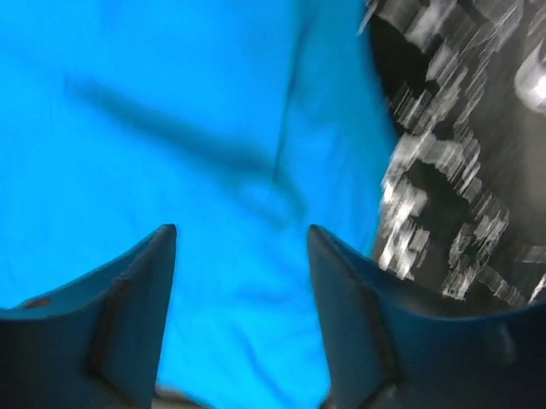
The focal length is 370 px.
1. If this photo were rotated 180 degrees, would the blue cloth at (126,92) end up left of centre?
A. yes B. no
B
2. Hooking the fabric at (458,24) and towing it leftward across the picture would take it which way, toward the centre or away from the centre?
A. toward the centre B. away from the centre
A
